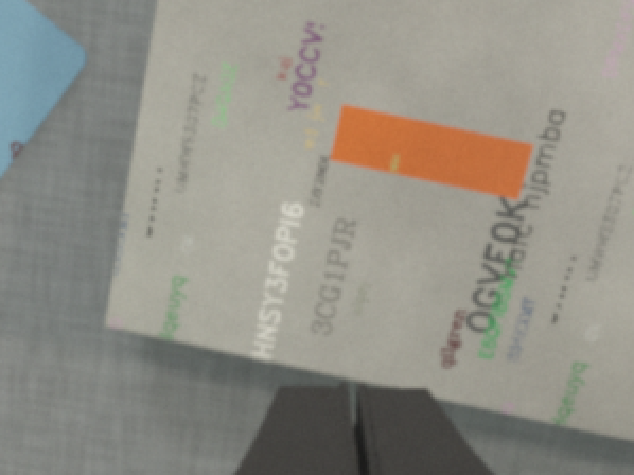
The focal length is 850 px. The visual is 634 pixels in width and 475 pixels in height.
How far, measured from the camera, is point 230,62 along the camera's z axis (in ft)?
0.57

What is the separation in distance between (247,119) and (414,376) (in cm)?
6.8

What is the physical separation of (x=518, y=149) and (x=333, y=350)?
6.0 centimetres

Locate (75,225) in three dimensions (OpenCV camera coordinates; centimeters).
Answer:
(-6.0, -0.3, 20.8)

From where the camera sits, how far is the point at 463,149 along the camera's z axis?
6.96 inches

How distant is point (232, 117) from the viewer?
176 millimetres

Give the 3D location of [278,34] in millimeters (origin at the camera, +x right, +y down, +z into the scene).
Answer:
(-8, -41, 171)

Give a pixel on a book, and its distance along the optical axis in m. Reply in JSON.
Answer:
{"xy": [501, 104], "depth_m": 0.174}

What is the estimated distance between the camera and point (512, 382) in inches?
7.55

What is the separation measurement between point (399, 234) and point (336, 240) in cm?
1.4

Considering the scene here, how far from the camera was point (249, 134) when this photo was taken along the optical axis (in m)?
0.18

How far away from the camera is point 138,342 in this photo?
0.22 m

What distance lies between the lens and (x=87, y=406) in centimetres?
22.2

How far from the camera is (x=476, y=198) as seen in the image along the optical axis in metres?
0.18
